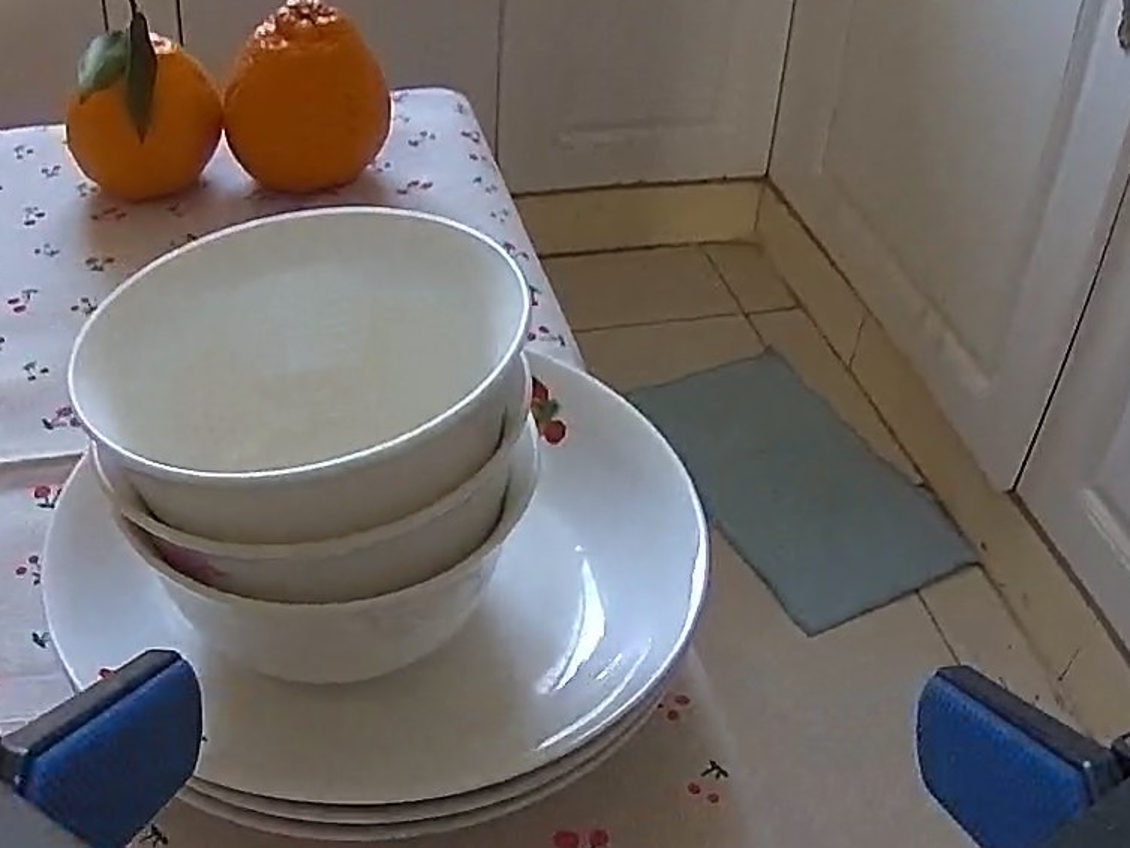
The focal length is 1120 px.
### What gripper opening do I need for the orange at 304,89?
Best guess: 3.2 inches.

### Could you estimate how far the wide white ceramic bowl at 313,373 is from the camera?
Approximately 11.0 inches.

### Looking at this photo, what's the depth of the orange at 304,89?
Depth: 19.1 inches.

